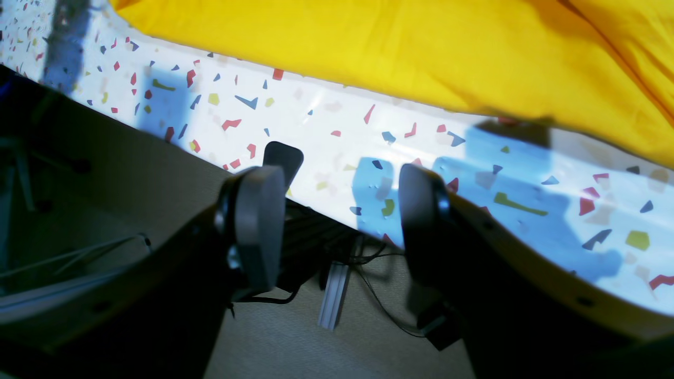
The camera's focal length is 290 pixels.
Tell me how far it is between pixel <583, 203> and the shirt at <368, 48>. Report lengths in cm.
Roughly 17.0 centimeters.
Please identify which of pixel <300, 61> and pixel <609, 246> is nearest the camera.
Pixel <609, 246> is nearer.
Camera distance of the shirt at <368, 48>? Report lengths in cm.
20.6 centimeters, roughly.
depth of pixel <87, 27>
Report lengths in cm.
Pixel <87, 27> sits about 32.5 centimeters away.
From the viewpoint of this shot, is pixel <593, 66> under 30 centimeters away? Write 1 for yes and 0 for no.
1
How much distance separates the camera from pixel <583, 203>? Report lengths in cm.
Estimated at 17.2 centimeters.
